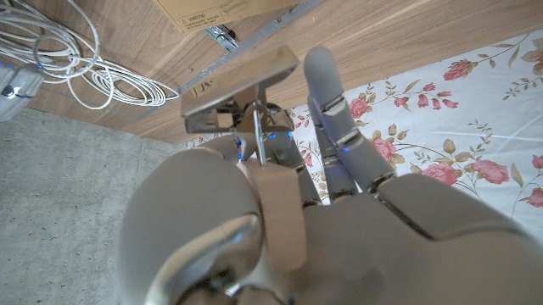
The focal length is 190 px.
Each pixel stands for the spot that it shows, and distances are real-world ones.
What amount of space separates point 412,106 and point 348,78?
0.481 feet

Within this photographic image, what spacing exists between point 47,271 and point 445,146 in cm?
118.0

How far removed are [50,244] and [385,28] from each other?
1.112 meters

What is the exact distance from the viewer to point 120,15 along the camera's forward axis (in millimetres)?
310

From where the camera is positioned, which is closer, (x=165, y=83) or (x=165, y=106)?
(x=165, y=83)

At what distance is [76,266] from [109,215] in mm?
178

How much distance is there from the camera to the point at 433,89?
387 mm

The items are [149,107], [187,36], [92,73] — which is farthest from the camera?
[149,107]

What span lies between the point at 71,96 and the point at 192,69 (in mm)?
427

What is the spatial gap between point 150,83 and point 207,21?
0.332m

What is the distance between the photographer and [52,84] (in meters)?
0.506

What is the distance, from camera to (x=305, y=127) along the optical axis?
1.868 ft

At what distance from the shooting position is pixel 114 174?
81.0 centimetres

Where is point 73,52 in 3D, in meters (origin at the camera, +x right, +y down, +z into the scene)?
(-0.380, -0.191, 0.371)

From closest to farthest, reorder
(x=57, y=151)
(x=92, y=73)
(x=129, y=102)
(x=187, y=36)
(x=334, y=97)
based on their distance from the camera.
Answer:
(x=334, y=97) < (x=187, y=36) < (x=92, y=73) < (x=129, y=102) < (x=57, y=151)

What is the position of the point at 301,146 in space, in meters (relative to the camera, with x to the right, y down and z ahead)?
(0.103, -0.032, 0.566)

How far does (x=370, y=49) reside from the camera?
367 millimetres

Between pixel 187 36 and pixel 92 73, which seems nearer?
pixel 187 36

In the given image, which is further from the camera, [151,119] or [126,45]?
[151,119]

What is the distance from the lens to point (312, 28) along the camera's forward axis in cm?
32.6

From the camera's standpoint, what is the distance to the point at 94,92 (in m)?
0.538

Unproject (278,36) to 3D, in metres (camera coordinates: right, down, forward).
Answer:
(0.021, -0.202, 0.343)

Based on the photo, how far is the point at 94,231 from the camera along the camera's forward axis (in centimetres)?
74.3
